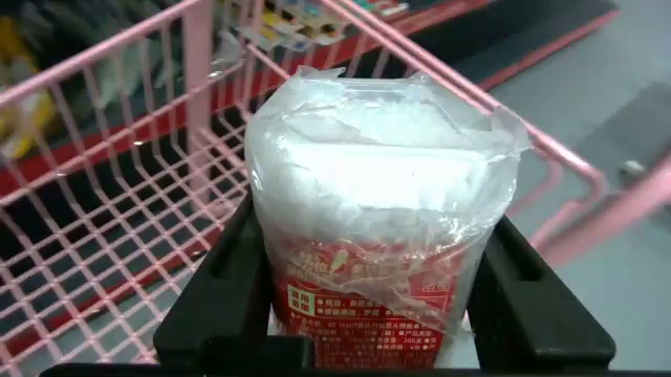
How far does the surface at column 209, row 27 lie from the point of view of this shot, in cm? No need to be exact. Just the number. 40
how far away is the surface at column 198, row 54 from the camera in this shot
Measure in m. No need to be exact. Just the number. 0.41
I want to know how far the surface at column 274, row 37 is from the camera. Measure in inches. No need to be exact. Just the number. 26
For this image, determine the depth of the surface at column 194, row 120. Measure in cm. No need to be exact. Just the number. 47
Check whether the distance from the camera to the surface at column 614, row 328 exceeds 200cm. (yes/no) no
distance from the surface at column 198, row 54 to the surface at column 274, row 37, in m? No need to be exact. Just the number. 0.28
